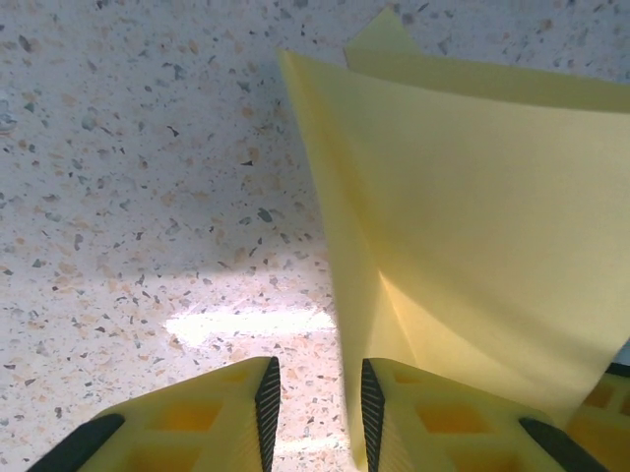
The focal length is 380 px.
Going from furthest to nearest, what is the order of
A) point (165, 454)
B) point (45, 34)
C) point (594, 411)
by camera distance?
point (594, 411), point (45, 34), point (165, 454)

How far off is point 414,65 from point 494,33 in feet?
0.084

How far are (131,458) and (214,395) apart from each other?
0.018 metres

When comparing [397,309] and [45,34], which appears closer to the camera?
[45,34]

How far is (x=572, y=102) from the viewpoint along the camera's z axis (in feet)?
0.330

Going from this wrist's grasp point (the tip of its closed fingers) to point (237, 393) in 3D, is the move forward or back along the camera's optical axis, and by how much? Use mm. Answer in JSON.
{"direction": "back", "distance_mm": 23}

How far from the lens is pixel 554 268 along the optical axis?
11.4 cm

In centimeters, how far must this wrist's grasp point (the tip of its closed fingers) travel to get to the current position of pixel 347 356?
4.1

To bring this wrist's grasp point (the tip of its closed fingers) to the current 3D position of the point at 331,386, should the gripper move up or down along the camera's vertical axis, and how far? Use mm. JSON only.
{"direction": "down", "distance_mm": 21}

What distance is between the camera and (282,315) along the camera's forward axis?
0.126 m

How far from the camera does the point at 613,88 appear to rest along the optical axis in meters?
0.111

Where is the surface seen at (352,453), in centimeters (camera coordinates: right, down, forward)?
(1.5, 8.4, 14.6)

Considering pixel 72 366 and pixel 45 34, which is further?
pixel 72 366

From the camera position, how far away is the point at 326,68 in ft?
0.337

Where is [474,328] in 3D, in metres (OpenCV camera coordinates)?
(0.052, 0.030, 0.124)

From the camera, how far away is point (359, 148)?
10.5 centimetres

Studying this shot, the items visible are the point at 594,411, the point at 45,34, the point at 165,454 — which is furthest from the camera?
the point at 594,411

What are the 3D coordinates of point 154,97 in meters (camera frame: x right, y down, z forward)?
(-0.043, -0.037, 0.101)

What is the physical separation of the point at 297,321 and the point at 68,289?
0.071 metres

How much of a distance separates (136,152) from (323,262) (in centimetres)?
6.3

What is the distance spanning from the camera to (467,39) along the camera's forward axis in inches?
4.19

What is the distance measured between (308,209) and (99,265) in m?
0.065

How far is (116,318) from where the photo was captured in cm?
11.9

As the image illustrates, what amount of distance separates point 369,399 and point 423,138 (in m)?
0.066

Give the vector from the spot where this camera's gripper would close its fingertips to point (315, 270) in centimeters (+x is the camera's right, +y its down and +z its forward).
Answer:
(-0.1, -2.3, 3.0)

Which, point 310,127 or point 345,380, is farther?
point 345,380

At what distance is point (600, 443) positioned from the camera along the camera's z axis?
11.2 centimetres
